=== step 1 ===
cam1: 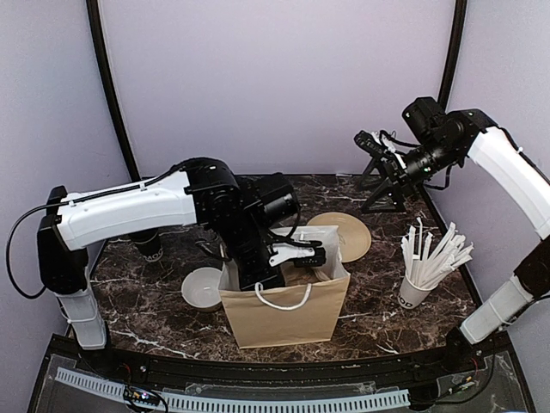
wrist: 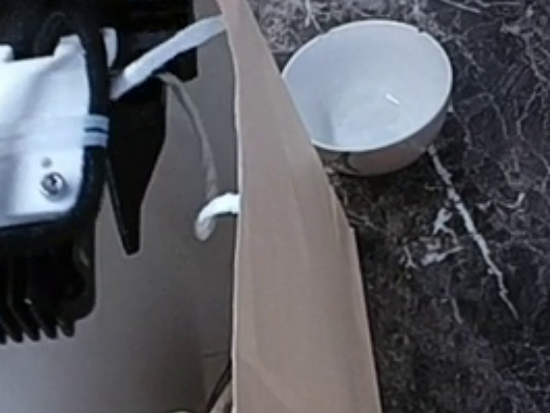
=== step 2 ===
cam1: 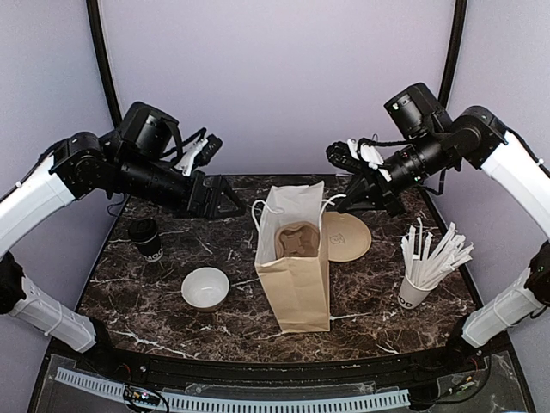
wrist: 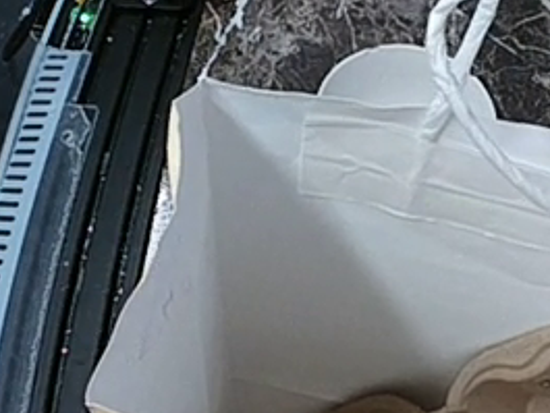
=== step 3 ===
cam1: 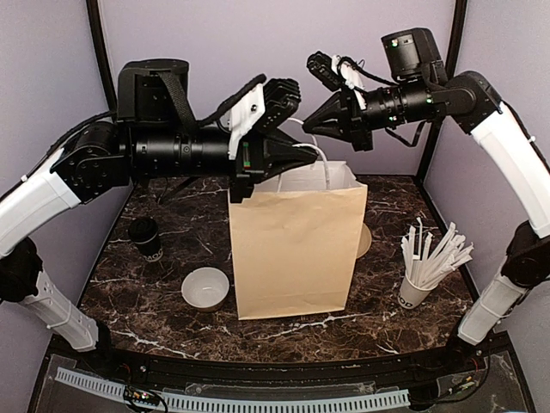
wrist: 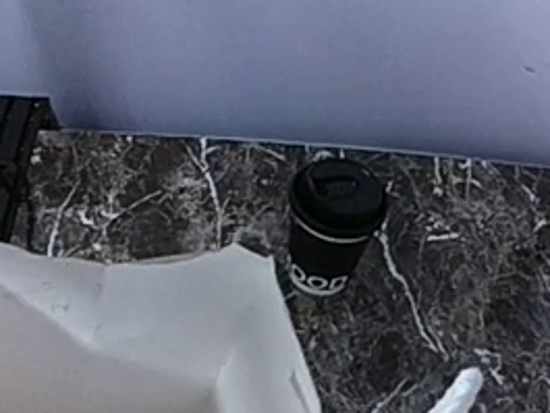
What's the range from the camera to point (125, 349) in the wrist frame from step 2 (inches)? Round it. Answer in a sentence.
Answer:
It's about 7 inches away.
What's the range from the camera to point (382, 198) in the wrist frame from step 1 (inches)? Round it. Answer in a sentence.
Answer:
That's 19 inches.
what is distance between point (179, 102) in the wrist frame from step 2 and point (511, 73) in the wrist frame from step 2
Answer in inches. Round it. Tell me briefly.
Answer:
16 inches
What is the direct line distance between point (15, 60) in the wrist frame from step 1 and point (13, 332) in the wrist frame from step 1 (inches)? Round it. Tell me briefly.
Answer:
3 inches
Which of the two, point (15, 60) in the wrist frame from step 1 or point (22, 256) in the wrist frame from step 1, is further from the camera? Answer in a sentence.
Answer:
It's point (15, 60) in the wrist frame from step 1.
